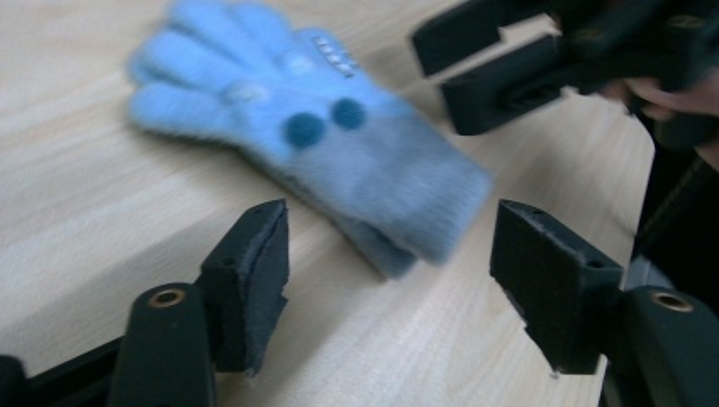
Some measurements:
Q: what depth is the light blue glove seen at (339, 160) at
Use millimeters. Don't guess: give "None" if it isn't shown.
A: Approximately 128 mm.
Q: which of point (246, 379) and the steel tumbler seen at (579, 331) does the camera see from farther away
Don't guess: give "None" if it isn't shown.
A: None
